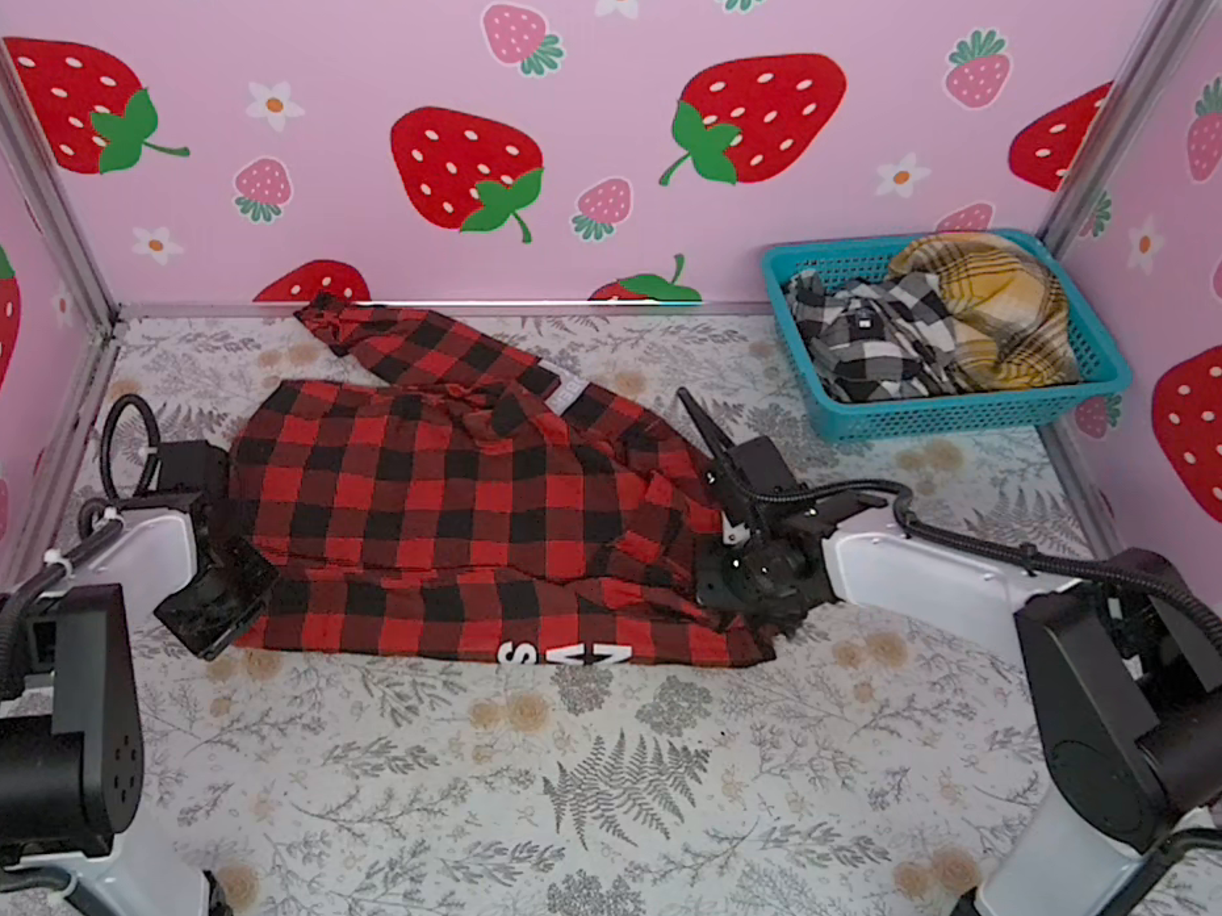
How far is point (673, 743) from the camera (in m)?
0.885
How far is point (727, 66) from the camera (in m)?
1.023
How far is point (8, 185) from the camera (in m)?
1.066
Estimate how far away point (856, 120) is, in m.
1.074
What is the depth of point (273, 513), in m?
1.029
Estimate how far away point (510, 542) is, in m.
1.010
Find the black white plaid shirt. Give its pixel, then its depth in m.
(895, 337), 1.076 m
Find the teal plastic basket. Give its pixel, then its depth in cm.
(1104, 372), 105.4 cm
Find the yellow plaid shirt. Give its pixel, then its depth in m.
(1011, 320), 1.089 m
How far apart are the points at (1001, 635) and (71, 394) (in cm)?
107.6
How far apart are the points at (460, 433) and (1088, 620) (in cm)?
68.7
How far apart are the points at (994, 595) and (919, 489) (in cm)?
54.8
